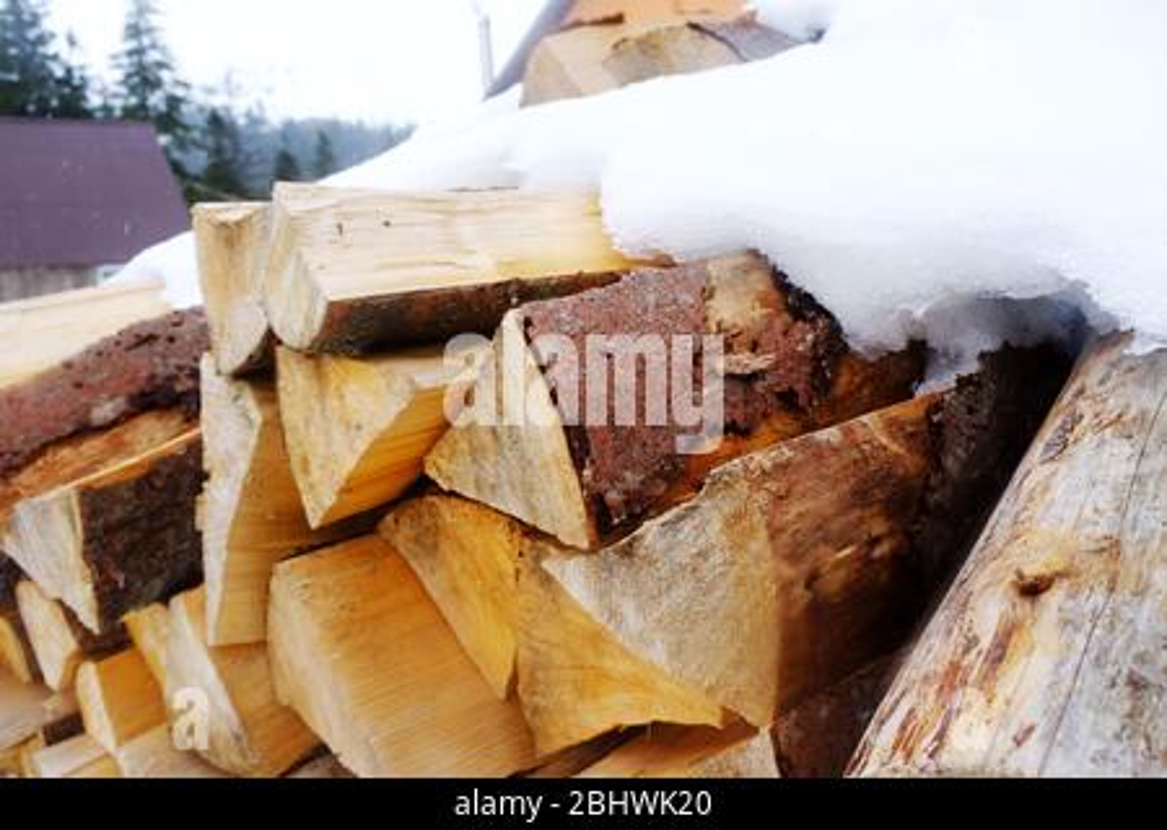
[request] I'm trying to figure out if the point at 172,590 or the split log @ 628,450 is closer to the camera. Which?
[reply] the split log @ 628,450
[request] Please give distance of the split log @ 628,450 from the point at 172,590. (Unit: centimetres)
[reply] 46.3 centimetres
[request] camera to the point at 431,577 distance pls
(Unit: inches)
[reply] 42.7 inches
